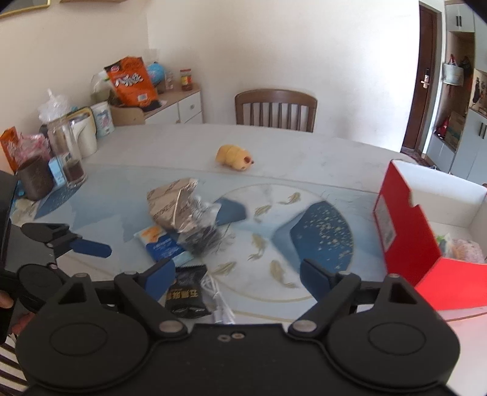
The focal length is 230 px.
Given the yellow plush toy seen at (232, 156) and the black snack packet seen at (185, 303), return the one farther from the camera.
the yellow plush toy

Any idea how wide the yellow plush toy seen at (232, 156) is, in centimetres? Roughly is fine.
~4 cm

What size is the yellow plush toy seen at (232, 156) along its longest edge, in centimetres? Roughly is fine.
~8 cm

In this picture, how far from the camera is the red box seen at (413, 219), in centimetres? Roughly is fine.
~22 cm

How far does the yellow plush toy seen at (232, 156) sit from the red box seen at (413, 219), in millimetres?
~353 mm

